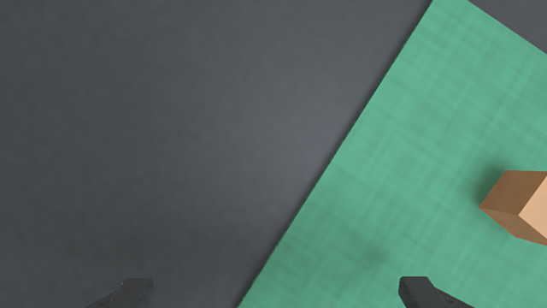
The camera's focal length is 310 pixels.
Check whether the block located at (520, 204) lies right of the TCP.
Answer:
Yes
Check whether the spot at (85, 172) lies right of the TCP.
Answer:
No
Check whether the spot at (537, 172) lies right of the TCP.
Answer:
Yes
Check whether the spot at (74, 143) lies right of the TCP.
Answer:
No
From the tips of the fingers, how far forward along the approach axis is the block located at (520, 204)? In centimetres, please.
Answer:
0.8 cm
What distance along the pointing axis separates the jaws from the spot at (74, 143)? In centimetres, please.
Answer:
2.4 cm
